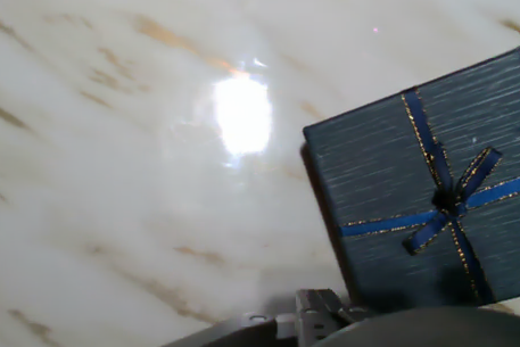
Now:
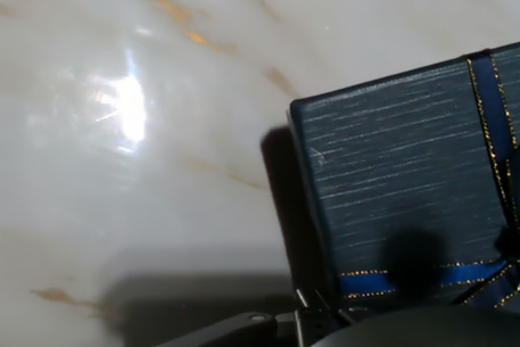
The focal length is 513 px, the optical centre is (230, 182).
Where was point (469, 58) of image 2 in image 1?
[402, 93]
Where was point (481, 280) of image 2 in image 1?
[424, 224]
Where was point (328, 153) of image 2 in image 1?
[325, 155]
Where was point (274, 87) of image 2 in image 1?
[307, 114]
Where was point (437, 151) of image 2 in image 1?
[389, 149]
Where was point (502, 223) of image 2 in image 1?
[434, 188]
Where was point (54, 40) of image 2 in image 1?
[172, 103]
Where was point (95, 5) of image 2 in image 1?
[193, 79]
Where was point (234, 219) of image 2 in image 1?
[287, 199]
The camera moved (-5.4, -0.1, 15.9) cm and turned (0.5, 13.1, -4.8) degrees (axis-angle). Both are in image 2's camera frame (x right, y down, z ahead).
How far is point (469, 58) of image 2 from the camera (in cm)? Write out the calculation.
Match in image 1: (402, 93)
Lens distortion: small
With the camera's turn undone = (402, 93) rotated by (-0.5, -13.1, 4.8) degrees = (285, 111)
Disparity in x = 285 - 469 = -184 px
Pixels from centre = 285 - 230 = 55 px
Depth = (focal length · move right - pixels from centre · move ahead) / disparity = (513 · (-5.4) - 55 · 15.9) / (-184) = (-2770.2 - 874.5) / (-184) = -3644.7 / (-184) = 19.8 cm
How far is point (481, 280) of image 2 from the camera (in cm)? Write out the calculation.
Match in image 1: (424, 224)
Lens distortion: small
With the camera's turn undone = (424, 224) rotated by (-0.5, -13.1, 4.8) degrees = (295, 237)
Disparity in x = 295 - 481 = -186 px
Pixels from centre = 295 - 230 = 65 px
Depth = (focal length · move right - pixels from centre · move ahead) / disparity = (513 · (-5.4) - 65 · 15.9) / (-186) = (-2770.2 - 1033.5) / (-186) = -3803.7 / (-186) = 20.4 cm
